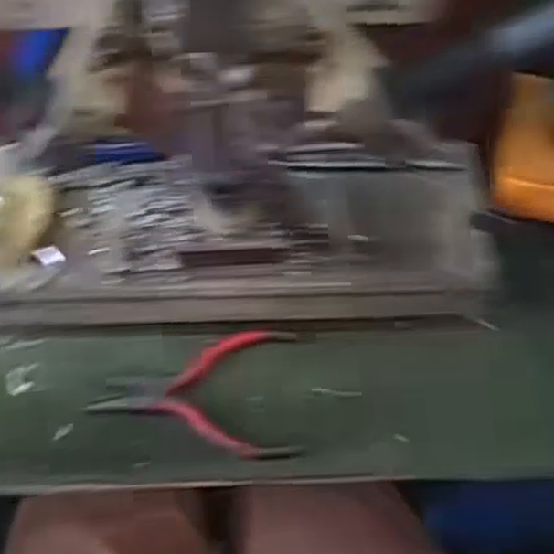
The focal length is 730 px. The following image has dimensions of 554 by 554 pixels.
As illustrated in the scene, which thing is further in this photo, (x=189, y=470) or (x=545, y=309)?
(x=545, y=309)

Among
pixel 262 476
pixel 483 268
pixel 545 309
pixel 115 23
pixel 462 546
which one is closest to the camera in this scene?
pixel 115 23

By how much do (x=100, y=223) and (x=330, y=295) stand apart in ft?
0.446

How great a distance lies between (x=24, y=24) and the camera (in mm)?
268

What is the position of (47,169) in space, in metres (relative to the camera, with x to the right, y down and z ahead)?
(-0.101, -0.047, 0.312)

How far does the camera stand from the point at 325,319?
429 mm

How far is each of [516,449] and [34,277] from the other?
431 millimetres

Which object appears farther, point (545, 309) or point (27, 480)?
point (545, 309)

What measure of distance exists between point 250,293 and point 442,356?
291 millimetres

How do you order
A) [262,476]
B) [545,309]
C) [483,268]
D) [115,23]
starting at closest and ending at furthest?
1. [115,23]
2. [483,268]
3. [262,476]
4. [545,309]

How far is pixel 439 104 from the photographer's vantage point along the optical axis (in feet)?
1.343

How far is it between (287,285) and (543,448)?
31.7 centimetres

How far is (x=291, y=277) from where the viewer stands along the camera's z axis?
0.412 m

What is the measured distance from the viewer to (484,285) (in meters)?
0.402

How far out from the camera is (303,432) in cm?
43.9

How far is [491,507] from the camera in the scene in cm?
65.0

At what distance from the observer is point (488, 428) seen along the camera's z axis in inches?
25.32

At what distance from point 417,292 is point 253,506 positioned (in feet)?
0.891

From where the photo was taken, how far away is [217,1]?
0.246 metres

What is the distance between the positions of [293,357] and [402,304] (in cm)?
7.1

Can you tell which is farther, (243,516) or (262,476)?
(243,516)

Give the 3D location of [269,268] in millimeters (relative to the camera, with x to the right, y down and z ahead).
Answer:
(-4, -5, 410)

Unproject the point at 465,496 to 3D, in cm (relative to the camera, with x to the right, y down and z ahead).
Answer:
(16.4, 19.1, 66.2)
